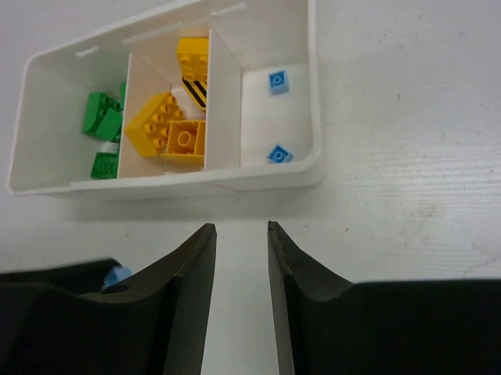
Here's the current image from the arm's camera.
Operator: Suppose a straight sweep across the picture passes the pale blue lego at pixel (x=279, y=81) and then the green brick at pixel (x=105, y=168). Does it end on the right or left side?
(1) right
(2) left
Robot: (2)
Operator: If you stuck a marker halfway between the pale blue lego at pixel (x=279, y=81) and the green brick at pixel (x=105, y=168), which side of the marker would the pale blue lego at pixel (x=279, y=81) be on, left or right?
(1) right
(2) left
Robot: (1)
